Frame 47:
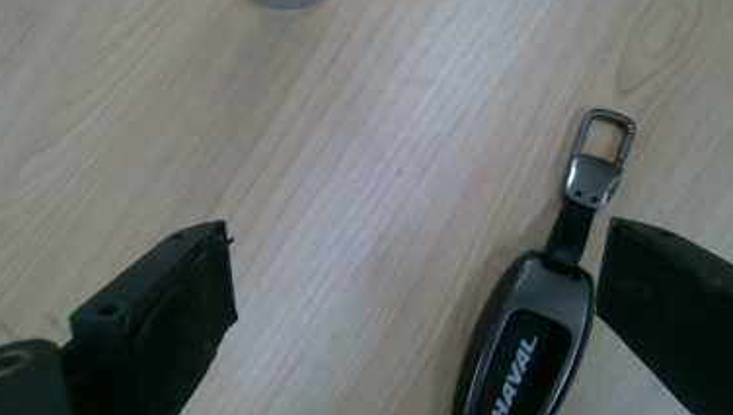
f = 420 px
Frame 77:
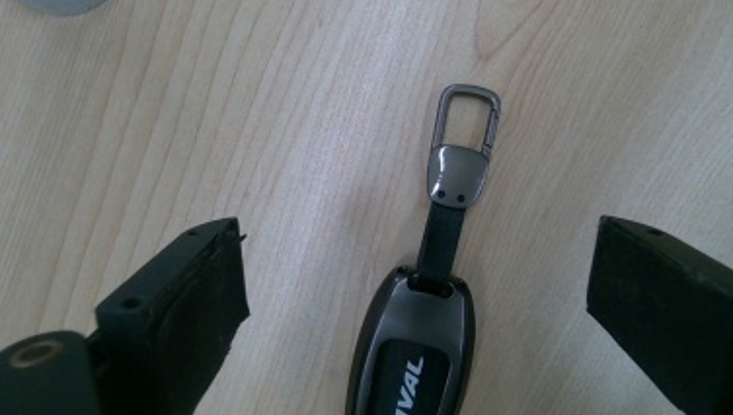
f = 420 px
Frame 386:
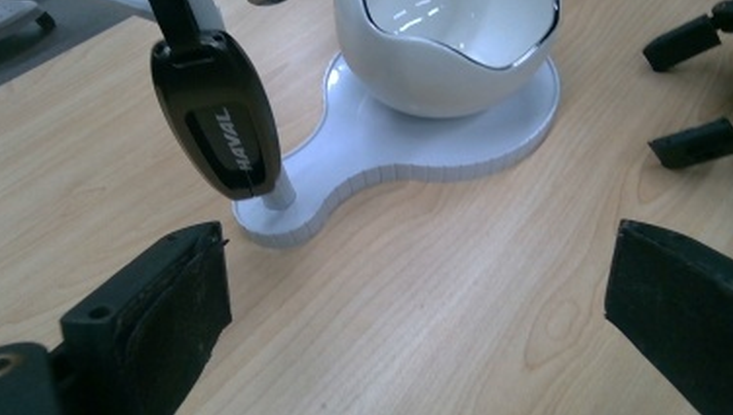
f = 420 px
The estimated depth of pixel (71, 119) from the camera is 13 in.
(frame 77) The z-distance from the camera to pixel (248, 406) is 7 in.
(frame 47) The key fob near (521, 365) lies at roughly 6 in from the camera.
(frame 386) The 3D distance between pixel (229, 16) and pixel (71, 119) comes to 7 in.
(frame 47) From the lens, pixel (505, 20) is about 7 in away.
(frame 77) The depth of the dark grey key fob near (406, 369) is 6 in.
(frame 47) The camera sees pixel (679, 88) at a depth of 7 in.
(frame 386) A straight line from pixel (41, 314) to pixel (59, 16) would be 72 in long.
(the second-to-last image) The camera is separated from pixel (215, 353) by 3 in.
